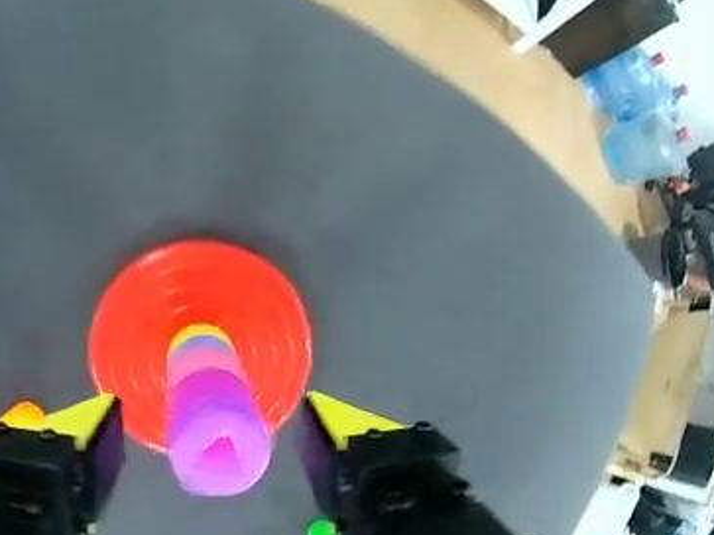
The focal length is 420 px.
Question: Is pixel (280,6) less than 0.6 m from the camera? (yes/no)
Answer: yes

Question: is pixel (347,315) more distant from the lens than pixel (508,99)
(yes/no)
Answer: no

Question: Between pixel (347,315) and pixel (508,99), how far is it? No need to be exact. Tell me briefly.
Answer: It comes to 1.32 m.

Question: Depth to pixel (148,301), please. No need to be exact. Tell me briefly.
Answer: Close to 0.27 m.

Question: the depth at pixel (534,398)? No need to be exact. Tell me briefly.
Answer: Maybe 0.43 m.

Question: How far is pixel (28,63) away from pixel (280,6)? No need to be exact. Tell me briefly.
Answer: My estimate is 0.24 m.

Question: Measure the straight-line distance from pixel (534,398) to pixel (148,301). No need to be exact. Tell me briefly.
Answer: Around 0.41 m.

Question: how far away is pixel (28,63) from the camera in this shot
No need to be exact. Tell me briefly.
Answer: Somewhere near 0.25 m.

